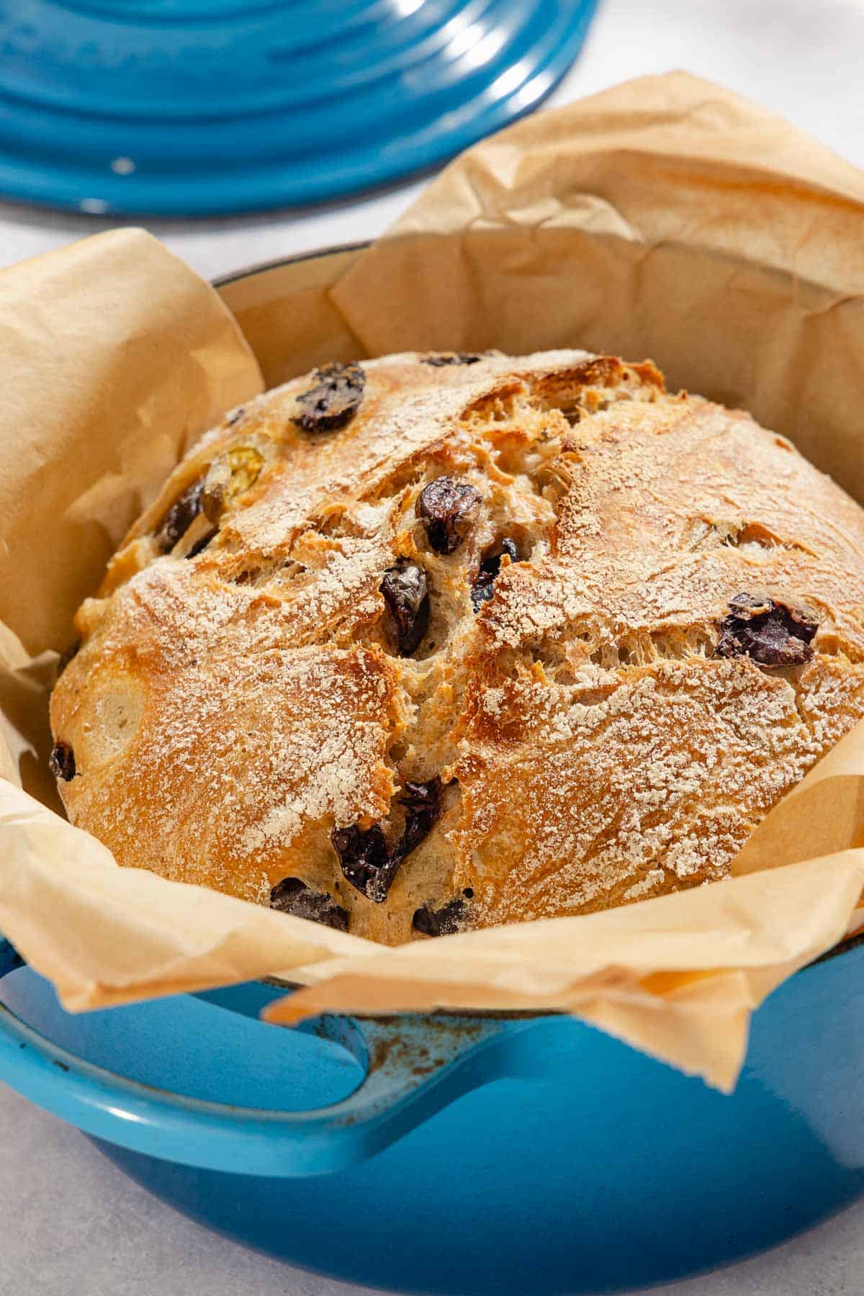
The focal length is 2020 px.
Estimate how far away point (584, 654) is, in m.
0.43
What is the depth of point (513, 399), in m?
0.49
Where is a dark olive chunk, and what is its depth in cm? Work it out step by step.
Position in the image: (374, 842)
Edge pixels: (348, 880), (441, 782)
Span in pixels = √((441 - 348)² + (880 - 782)²) = 135 px
Real span ≈ 2.8 cm
Depth = focal length × real span / span in pixels = 2020 × 2.8 / 135 = 41.9 cm
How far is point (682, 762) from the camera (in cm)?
42.1
